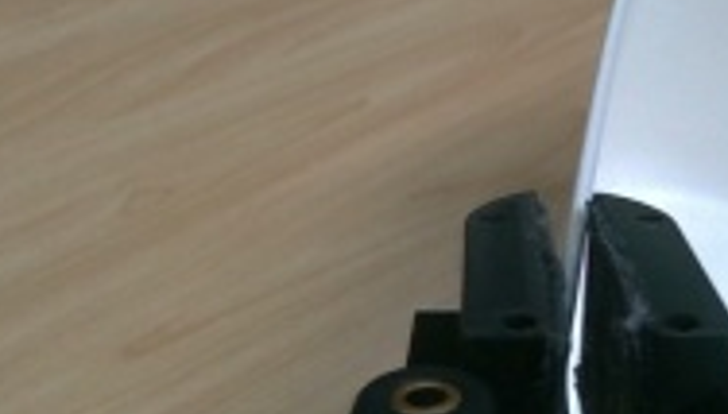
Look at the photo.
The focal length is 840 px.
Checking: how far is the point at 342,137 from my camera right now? 13.7 inches.
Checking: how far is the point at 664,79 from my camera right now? 9.6 inches.
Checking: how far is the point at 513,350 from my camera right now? 3.0 inches.
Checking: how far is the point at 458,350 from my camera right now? 3.2 inches.
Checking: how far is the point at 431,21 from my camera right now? 16.3 inches.
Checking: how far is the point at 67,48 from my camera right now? 15.0 inches.
